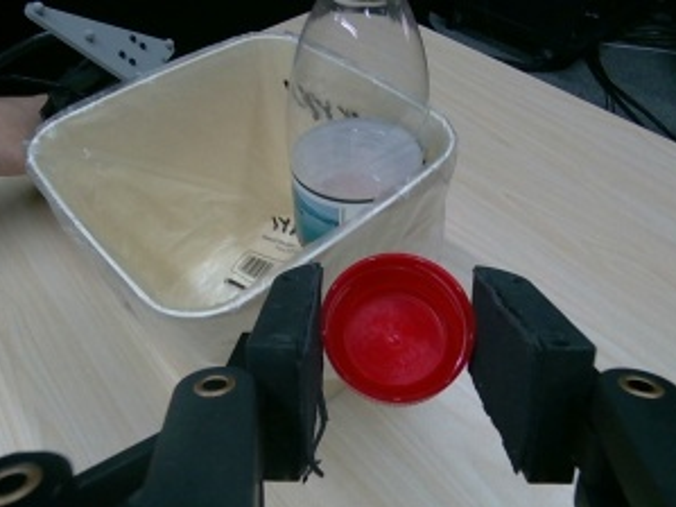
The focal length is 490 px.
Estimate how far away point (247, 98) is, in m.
0.306
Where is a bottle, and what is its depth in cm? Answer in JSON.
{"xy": [356, 109], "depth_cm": 19.2}
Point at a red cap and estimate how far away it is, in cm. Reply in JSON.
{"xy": [396, 311], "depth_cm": 9.7}
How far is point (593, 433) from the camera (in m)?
0.070
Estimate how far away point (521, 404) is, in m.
0.076
